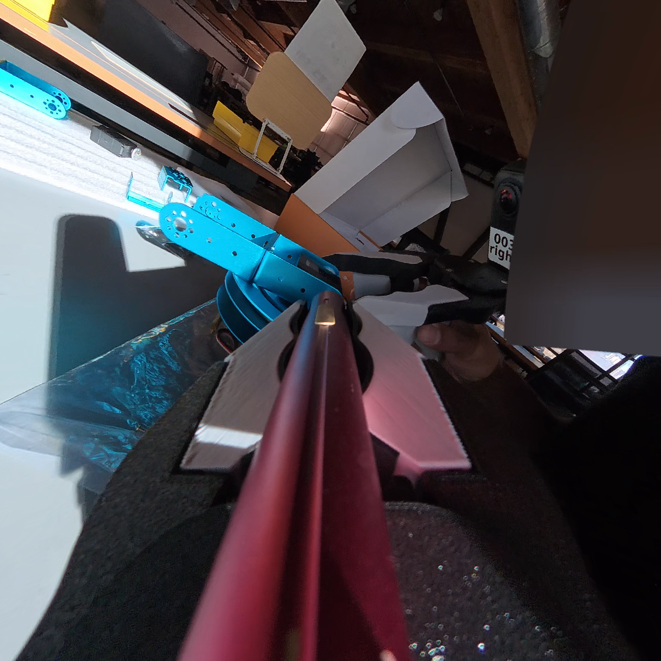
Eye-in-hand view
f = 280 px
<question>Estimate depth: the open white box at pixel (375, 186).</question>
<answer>65.8 cm, roughly.</answer>
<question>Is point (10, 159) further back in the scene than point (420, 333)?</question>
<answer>yes</answer>
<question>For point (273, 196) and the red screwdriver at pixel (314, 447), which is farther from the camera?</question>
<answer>It would be point (273, 196).</answer>
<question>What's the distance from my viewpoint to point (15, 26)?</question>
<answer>The depth is 71.2 cm.</answer>
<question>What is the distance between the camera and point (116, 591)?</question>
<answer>Somewhere near 4.2 cm.</answer>
